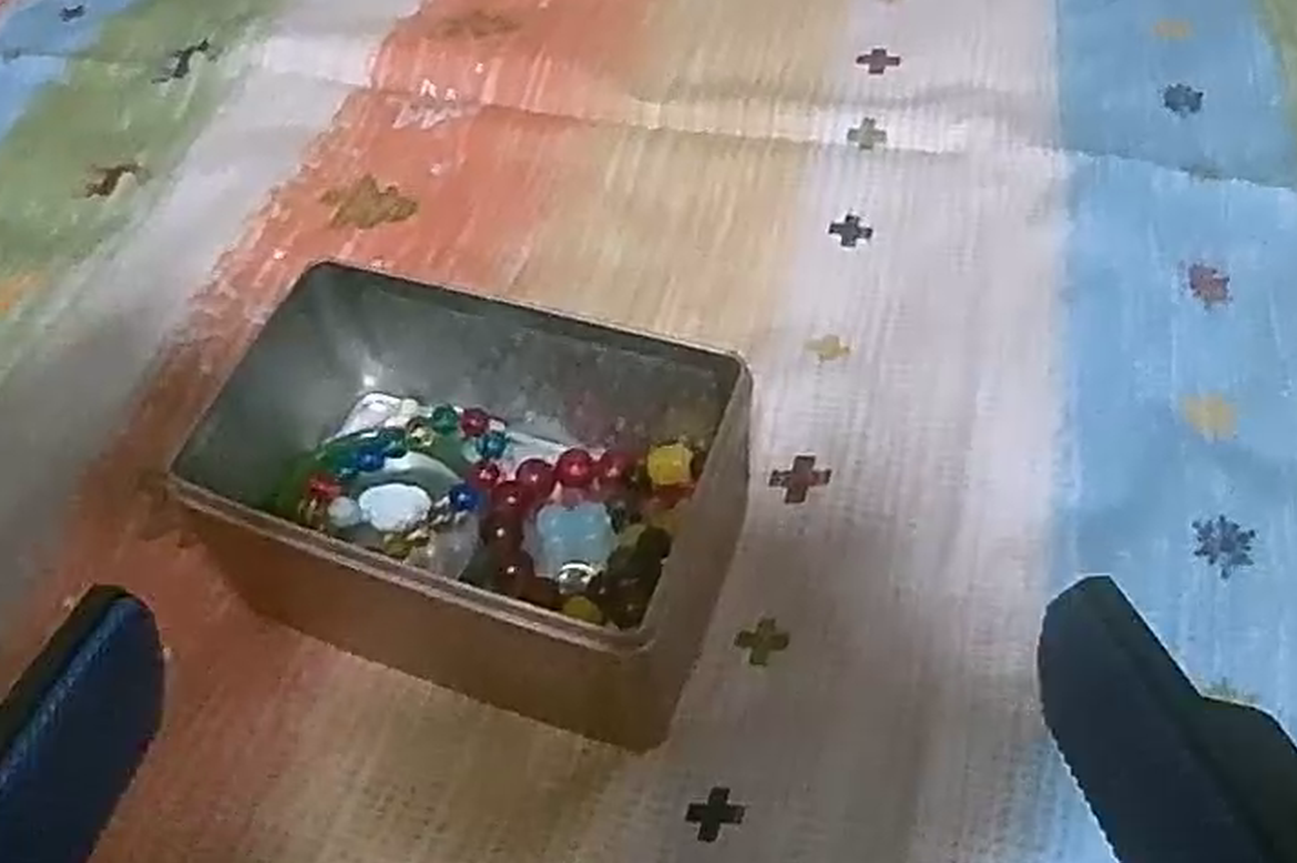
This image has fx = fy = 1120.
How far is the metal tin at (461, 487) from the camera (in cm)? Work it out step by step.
Real size ≈ 11.3 cm
Edges: (399, 673), (522, 305)
Apparent size = √((522 − 399)² + (673 − 305)²) = 388 px
Depth = focal length × real size ÷ apparent size = 1120 × 11.3 ÷ 388 = 32.6 cm
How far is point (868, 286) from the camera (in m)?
0.405
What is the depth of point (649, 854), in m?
0.265
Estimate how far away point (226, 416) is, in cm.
30.9
